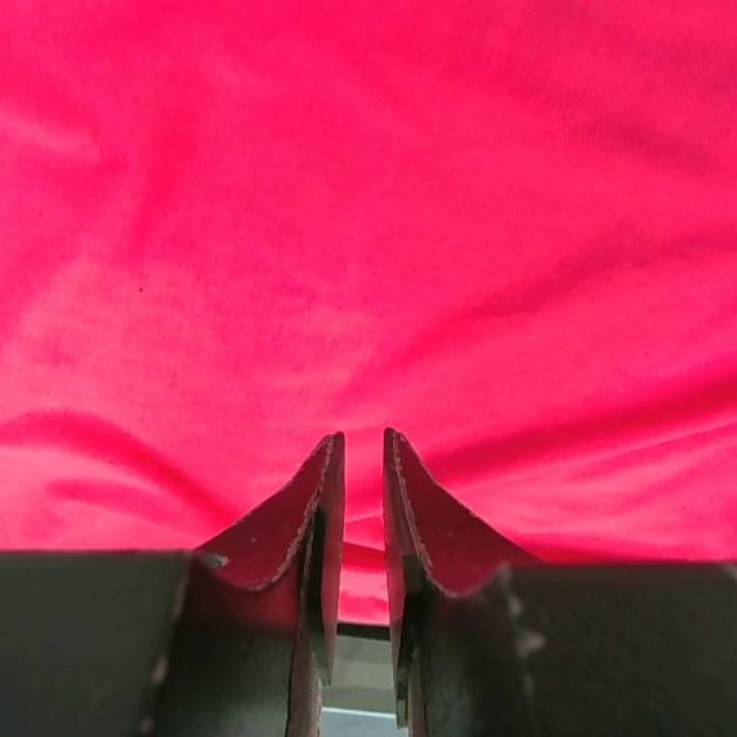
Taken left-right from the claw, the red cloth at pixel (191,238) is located 2.1 inches to the left.
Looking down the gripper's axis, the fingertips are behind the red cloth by 2.7 inches.
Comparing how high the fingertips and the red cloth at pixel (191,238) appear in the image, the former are lower.
